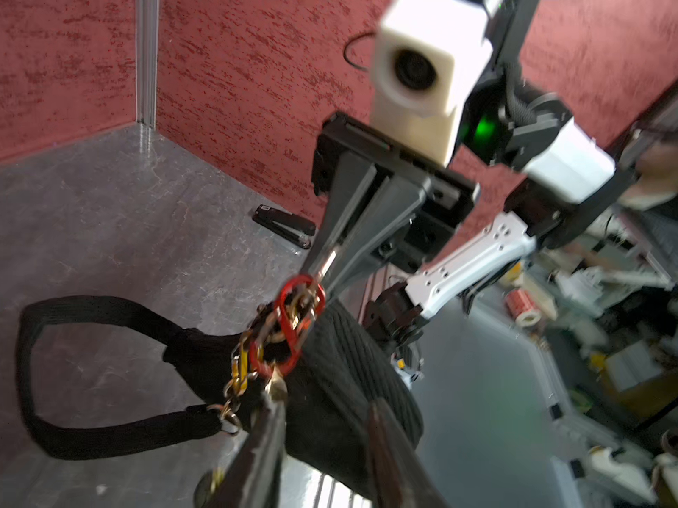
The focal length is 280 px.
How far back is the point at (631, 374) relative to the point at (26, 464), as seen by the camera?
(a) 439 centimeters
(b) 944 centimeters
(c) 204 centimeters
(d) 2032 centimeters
c

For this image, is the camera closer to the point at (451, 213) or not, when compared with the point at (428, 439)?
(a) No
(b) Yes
b

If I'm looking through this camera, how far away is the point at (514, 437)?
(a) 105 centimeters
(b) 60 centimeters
b

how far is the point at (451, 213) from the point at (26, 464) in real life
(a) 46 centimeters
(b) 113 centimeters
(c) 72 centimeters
a

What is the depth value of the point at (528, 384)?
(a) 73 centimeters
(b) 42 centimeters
a

